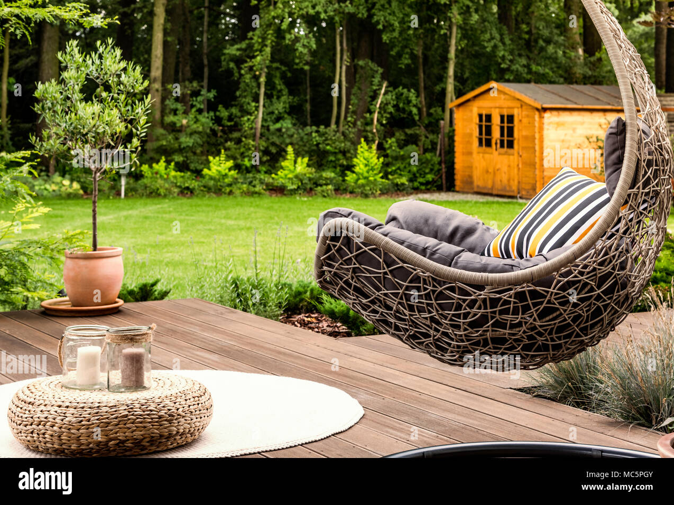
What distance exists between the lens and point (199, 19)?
60.8ft

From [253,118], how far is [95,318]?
11014mm

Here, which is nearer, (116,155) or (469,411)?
(469,411)

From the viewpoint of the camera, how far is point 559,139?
43.8 ft

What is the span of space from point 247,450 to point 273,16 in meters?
13.3

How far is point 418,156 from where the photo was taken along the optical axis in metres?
16.3

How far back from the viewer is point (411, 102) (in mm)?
17144

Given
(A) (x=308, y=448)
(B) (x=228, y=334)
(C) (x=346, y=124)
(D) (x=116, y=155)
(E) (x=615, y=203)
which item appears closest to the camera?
(E) (x=615, y=203)

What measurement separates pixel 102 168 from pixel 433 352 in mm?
3573

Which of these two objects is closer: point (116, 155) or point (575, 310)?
point (575, 310)

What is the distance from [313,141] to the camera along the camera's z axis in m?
15.7

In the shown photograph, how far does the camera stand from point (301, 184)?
14.6 meters

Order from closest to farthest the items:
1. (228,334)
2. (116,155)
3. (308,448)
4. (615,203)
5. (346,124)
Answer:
(615,203), (308,448), (228,334), (116,155), (346,124)

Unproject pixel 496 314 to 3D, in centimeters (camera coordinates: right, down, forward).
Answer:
(46, 18, 221)

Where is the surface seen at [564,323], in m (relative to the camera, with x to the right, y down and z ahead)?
(0.66, 0.20, 2.20)

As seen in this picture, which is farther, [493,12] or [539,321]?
[493,12]

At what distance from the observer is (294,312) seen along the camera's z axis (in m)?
5.34

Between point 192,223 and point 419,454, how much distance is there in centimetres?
859

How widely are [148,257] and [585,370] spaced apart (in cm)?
582

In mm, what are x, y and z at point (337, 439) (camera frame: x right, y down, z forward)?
(0, 657, 2668)

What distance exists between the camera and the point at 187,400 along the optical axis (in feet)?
8.62

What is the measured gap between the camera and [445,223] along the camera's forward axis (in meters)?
3.01
